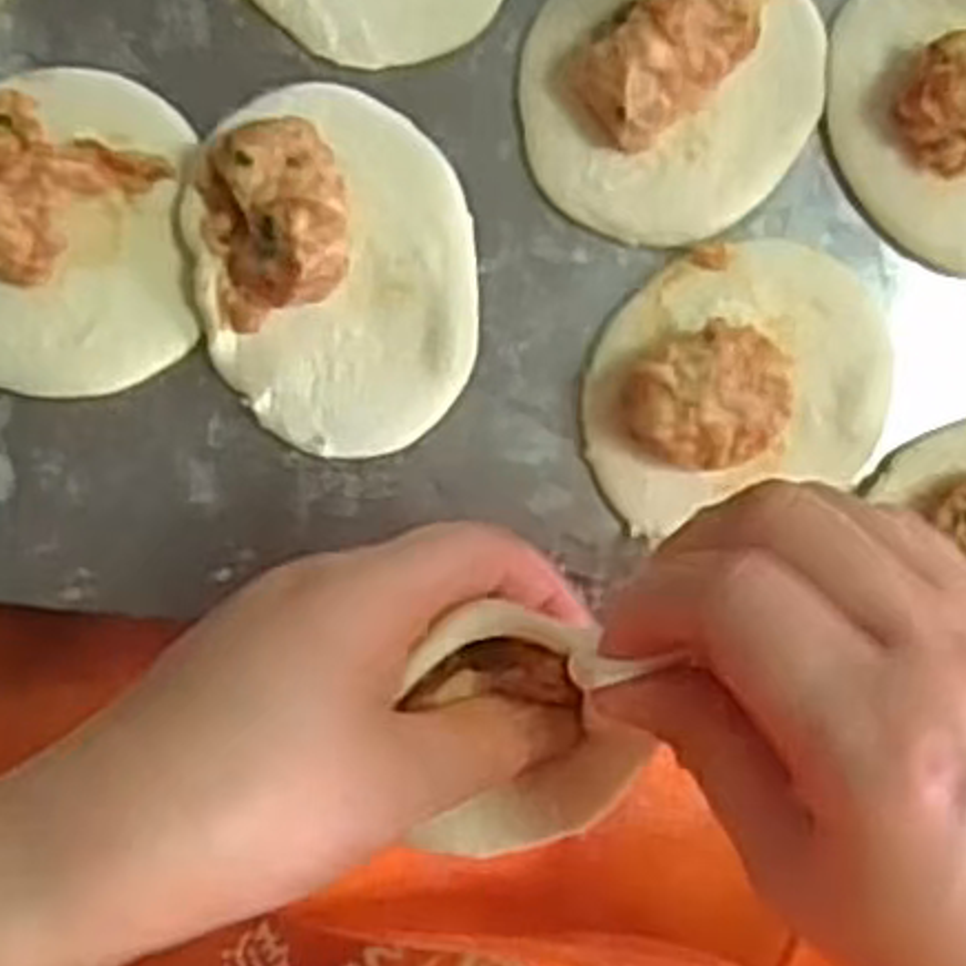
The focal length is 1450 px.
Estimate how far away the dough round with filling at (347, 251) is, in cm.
39.9
